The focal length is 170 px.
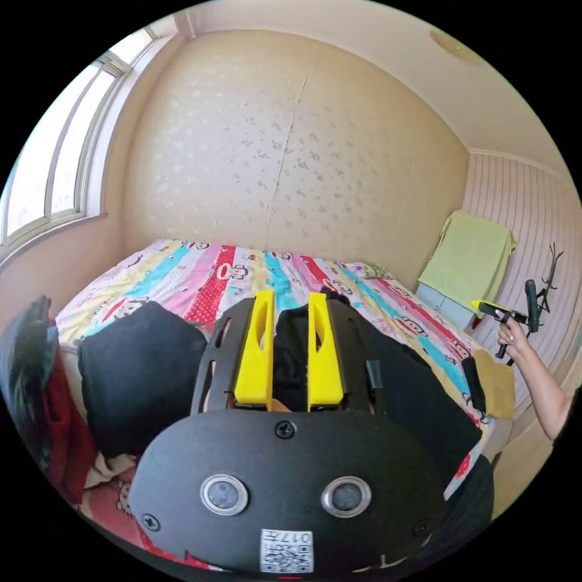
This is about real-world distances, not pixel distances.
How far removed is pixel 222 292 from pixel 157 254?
2.380 feet

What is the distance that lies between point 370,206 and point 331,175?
0.489m

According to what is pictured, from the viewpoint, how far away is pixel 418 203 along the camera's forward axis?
59.03 inches

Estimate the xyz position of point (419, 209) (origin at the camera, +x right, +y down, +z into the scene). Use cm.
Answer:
(147.7, -103.1, 154.0)

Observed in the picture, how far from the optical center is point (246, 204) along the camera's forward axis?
1.264m

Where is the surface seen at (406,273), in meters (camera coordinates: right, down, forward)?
(1.478, -0.316, 1.956)

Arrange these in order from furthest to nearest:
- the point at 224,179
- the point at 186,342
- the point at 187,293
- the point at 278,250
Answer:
1. the point at 278,250
2. the point at 224,179
3. the point at 187,293
4. the point at 186,342

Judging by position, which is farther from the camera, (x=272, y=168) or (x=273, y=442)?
(x=272, y=168)

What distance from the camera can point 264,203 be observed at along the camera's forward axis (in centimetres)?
128.9

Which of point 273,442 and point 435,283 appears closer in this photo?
point 273,442

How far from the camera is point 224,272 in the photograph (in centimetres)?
92.6

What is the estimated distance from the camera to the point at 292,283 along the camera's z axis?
3.299ft

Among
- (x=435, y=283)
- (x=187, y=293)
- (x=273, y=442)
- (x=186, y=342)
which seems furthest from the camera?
(x=435, y=283)

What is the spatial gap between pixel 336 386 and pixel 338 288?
107.9 cm

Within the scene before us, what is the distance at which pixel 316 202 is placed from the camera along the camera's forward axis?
1361 mm

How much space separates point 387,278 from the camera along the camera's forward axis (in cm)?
158.7

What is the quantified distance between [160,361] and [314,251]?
1523 mm

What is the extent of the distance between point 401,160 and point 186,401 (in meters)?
2.287

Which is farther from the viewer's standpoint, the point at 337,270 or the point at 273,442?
the point at 337,270

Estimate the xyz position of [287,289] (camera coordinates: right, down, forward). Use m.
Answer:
(-0.035, -0.042, 0.920)

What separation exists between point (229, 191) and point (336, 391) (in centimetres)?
152.7

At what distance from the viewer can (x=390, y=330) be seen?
0.760 m

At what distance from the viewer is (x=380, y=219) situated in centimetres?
153.1
